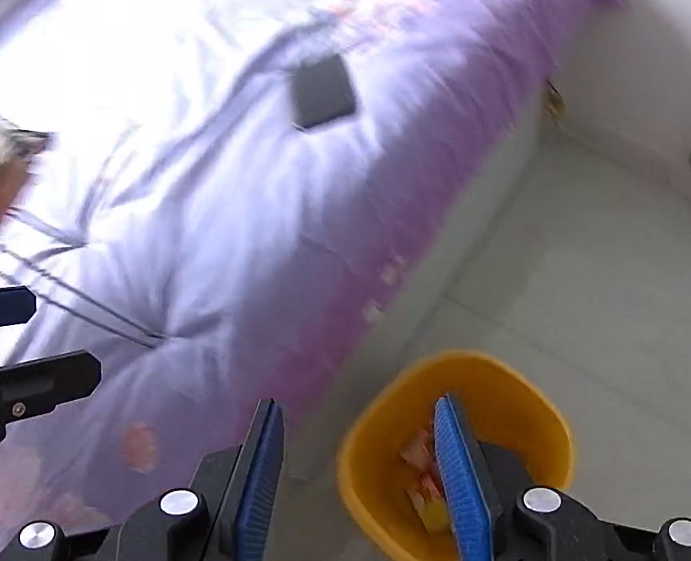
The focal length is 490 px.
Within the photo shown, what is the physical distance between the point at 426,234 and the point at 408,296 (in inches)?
9.44

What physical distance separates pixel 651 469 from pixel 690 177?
25.51 inches

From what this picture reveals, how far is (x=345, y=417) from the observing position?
2.741 feet

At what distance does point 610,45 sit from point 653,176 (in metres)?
0.343

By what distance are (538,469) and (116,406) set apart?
47.6cm

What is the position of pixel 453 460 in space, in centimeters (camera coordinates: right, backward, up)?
(2.4, -10.3, -4.0)

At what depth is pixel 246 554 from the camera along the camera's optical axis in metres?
0.077

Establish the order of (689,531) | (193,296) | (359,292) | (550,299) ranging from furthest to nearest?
(550,299)
(359,292)
(193,296)
(689,531)

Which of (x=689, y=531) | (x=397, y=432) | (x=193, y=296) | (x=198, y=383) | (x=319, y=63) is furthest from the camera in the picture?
(x=319, y=63)

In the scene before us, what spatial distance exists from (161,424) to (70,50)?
3.481 ft

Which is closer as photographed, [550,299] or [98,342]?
[98,342]

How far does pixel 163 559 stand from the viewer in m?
0.067

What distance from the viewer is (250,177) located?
1.760 ft

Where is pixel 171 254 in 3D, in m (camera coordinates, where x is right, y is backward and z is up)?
(-0.191, -0.518, 0.029)

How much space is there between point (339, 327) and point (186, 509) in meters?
0.436

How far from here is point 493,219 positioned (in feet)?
3.301

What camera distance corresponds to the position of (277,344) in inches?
18.26

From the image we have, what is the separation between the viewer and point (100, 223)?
0.608 m

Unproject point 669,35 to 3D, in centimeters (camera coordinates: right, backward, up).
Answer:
(60.3, -68.8, 46.5)

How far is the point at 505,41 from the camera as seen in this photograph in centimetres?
58.3

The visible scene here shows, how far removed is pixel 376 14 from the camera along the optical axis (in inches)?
26.16

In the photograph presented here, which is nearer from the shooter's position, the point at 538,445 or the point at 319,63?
the point at 538,445

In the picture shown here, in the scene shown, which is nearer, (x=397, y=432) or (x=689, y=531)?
(x=689, y=531)
